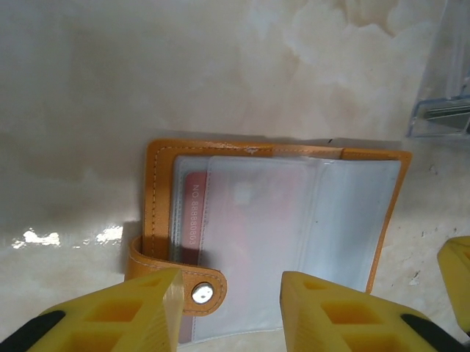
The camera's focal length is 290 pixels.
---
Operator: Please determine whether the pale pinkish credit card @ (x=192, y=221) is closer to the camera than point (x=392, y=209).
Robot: yes
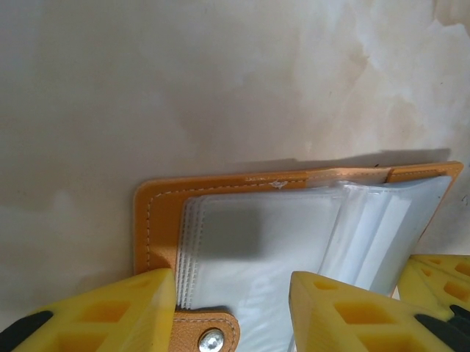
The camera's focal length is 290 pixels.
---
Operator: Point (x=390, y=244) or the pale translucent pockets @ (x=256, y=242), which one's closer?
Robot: pale translucent pockets @ (x=256, y=242)
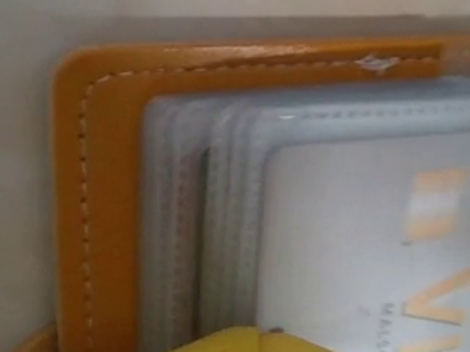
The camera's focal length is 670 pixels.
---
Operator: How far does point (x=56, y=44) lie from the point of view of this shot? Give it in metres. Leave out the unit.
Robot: 0.081
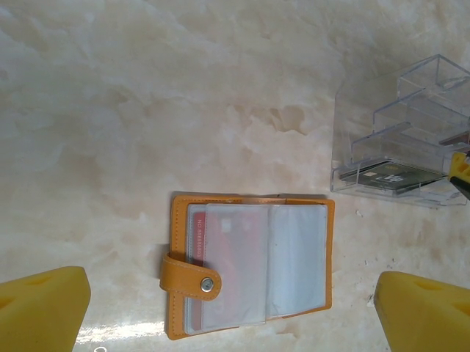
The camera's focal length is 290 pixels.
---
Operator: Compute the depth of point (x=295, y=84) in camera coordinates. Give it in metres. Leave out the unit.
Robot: 0.273
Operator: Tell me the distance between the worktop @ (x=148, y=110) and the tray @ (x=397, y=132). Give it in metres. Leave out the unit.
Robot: 0.207
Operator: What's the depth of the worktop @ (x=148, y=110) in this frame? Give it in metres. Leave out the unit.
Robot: 0.209
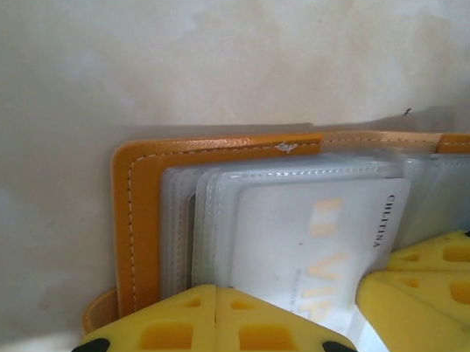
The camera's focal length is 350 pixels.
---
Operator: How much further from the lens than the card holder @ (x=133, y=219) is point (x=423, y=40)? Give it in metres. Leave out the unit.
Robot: 0.028
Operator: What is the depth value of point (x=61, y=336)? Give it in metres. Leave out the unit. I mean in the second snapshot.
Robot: 0.057
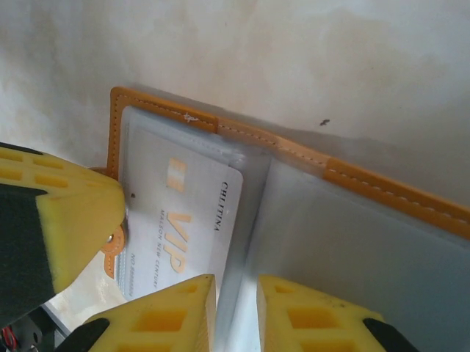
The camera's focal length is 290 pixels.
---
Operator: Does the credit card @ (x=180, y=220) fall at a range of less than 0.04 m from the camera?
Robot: no
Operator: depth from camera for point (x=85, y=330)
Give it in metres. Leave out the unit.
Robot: 0.061
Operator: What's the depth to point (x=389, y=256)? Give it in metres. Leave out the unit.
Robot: 0.078
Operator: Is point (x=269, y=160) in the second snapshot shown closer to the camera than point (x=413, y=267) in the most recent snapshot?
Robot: no
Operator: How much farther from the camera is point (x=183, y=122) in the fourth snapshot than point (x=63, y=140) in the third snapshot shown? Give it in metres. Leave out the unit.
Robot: 0.138
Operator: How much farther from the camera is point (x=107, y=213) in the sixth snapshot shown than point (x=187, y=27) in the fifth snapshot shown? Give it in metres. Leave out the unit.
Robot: 0.034
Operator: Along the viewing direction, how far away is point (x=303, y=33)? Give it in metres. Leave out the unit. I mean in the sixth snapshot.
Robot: 0.084
